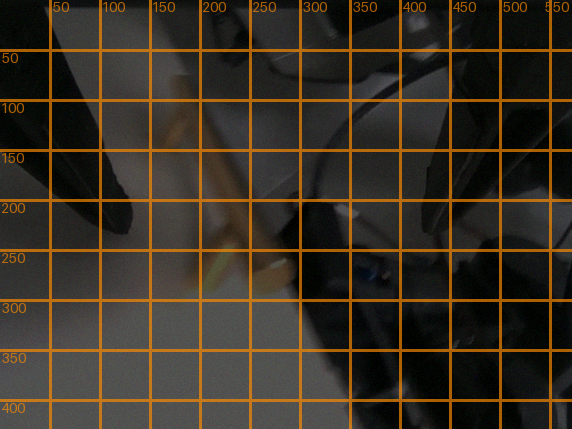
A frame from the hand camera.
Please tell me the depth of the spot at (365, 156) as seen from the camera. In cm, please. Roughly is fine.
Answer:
85 cm
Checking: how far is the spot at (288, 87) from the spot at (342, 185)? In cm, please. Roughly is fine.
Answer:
24 cm
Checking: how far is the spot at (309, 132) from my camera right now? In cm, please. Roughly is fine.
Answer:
92 cm
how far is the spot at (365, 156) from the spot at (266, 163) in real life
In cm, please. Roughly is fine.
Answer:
23 cm
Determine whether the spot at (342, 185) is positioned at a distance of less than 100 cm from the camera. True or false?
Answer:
True
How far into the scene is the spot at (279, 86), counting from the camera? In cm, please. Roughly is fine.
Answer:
83 cm
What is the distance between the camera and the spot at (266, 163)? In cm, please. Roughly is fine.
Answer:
93 cm
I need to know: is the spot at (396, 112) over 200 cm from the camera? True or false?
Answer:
False
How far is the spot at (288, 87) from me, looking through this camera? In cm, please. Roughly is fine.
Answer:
84 cm
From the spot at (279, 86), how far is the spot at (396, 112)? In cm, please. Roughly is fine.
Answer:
28 cm
